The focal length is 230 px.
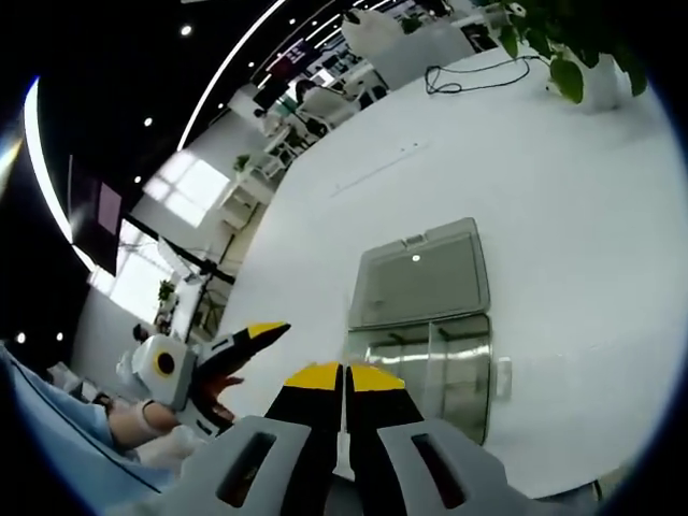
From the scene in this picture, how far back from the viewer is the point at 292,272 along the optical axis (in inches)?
19.98

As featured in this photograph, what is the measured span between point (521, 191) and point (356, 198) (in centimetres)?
34.1

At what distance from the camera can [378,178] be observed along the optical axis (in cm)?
46.7

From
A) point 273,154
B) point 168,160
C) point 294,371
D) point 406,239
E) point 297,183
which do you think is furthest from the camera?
point 168,160

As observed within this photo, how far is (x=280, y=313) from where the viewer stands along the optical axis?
1.514 feet

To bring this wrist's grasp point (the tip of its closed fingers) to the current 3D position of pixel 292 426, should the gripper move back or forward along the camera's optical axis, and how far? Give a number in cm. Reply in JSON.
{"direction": "back", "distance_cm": 6.8}

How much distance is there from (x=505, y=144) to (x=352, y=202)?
339mm

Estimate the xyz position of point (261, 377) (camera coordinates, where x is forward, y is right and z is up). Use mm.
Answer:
(393, -165, -228)

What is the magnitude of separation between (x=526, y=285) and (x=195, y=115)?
5.74m

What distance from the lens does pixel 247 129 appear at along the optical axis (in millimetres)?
5012

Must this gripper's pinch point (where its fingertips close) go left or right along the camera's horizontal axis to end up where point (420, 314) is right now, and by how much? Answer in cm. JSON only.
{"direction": "right", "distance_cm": 7.5}

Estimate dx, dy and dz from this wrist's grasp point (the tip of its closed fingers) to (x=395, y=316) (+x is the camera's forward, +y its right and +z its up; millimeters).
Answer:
(117, 52, 3)

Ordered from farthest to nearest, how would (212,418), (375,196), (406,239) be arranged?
(375,196), (406,239), (212,418)

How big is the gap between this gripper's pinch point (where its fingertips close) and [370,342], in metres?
0.15

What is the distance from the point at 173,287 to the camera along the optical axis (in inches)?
100.29

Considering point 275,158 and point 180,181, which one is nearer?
point 275,158

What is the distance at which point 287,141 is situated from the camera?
332.1 cm

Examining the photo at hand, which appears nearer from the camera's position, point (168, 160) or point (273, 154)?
point (273, 154)

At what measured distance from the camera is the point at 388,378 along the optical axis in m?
0.10

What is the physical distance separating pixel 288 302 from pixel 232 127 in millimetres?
6362

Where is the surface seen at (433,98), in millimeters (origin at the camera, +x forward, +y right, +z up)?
(507, 265, 490)

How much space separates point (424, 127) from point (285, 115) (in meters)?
3.74

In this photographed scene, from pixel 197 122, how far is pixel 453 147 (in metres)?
6.00

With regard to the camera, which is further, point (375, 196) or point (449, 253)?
point (375, 196)

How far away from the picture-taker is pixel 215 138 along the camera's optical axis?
4.46 meters

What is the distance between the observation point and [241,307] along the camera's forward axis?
2.041ft

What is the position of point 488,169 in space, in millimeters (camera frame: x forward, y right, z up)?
(276, 220, 144)
